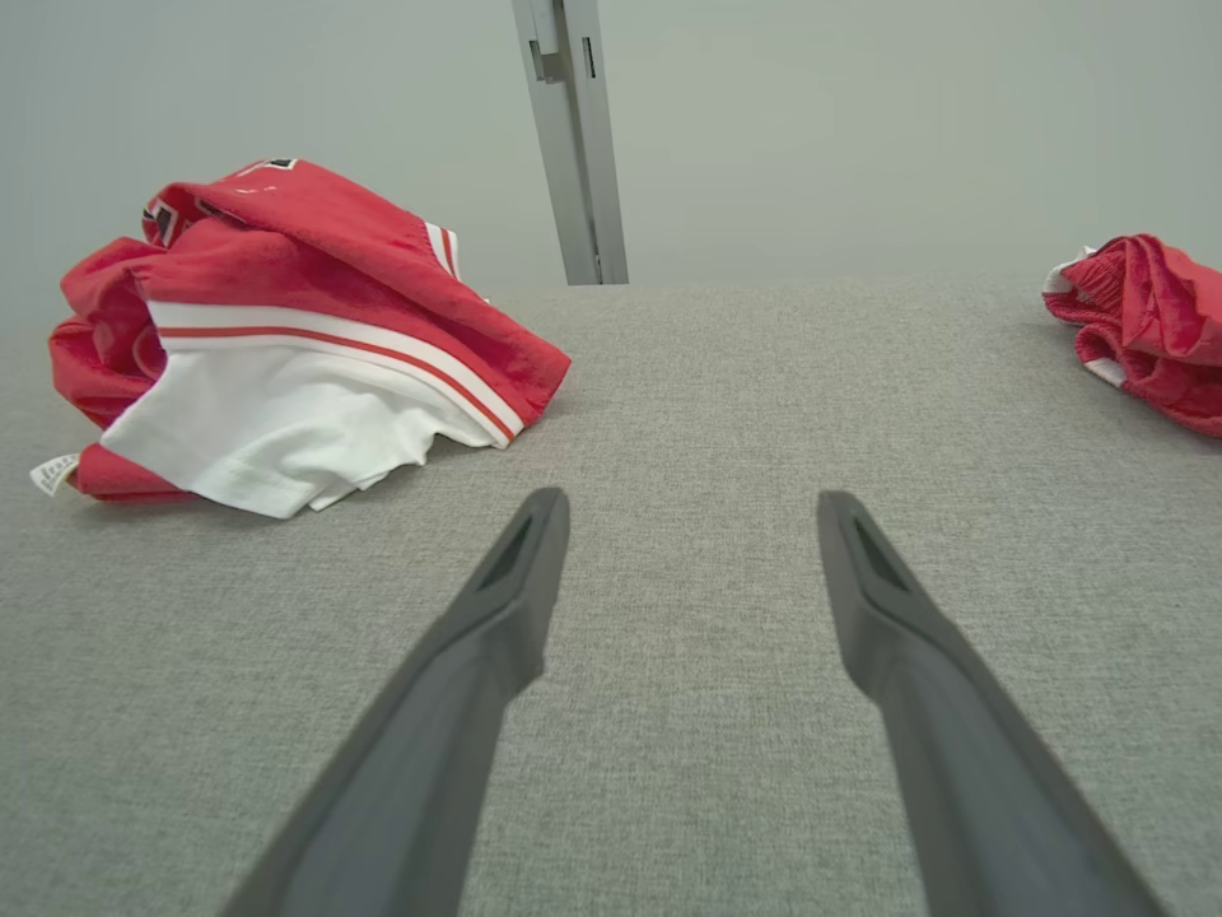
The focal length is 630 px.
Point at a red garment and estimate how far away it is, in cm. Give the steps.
Location: (278, 237)
Edges: (63, 288), (489, 305)
Apparent span = √((489 − 63)² + (305 − 288)²) = 426 px
Real span ≈ 16.2 cm
Depth = focal length × real span ÷ apparent span = 630 × 16.2 ÷ 426 = 24.0 cm
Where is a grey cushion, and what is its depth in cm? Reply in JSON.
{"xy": [125, 657], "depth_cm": 20.8}
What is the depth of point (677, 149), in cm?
65.8
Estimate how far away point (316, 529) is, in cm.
24.7
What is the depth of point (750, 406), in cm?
29.0
